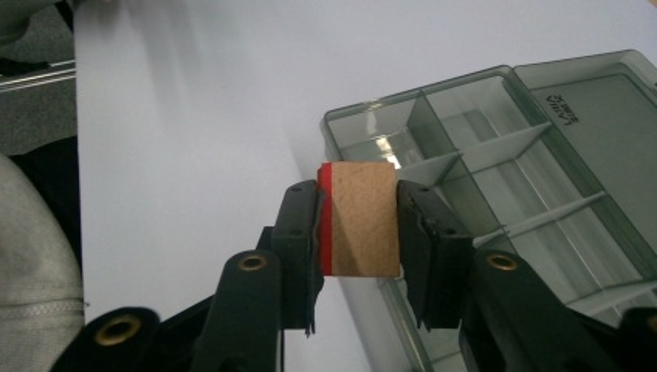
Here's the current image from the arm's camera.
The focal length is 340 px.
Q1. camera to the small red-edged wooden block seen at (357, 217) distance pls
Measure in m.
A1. Looks like 0.085 metres.

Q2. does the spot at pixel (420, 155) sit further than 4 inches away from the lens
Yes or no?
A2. yes

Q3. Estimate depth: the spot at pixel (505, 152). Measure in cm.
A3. Somewhere near 21.4 centimetres.

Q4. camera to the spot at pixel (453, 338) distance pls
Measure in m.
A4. Approximately 0.185 metres.

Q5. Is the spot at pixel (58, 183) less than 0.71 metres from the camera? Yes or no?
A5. yes

